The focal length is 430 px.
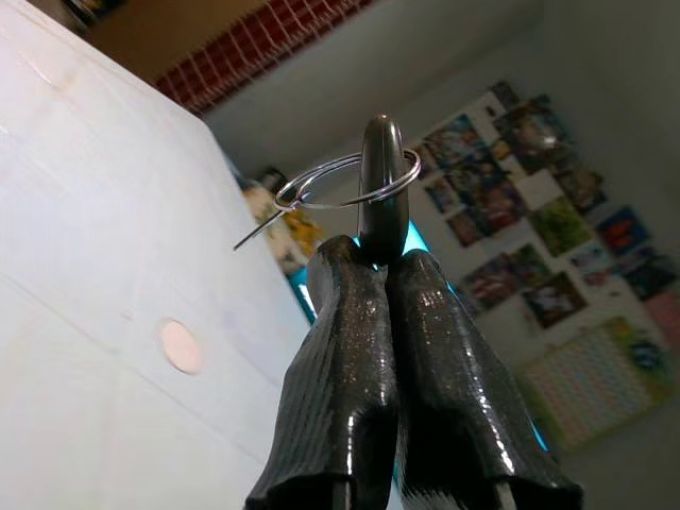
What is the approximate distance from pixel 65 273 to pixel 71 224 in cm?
4.8

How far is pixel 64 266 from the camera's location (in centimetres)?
27.6

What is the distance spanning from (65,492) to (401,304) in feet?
0.708

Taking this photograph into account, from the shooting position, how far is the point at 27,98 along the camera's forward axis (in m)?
0.337

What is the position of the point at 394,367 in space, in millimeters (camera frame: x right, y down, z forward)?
(8, 18, 64)

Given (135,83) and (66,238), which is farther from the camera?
(135,83)

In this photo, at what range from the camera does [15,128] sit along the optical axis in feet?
0.997

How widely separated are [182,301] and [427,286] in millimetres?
350

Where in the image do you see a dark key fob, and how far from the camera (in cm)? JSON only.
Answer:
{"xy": [380, 175], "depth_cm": 9.0}

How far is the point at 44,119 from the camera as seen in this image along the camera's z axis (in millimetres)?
342

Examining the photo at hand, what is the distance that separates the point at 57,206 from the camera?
301 millimetres

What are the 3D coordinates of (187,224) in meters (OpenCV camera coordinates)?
(-0.172, -0.027, 0.481)

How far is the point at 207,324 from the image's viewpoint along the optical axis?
0.405m

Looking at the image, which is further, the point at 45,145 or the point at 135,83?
the point at 135,83

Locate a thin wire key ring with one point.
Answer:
(341,186)

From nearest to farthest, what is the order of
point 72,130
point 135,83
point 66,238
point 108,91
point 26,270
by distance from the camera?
point 26,270, point 66,238, point 72,130, point 108,91, point 135,83

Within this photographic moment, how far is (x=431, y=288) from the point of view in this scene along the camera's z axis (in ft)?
0.249

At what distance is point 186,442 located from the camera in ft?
0.964

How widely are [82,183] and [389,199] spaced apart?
1.098 feet
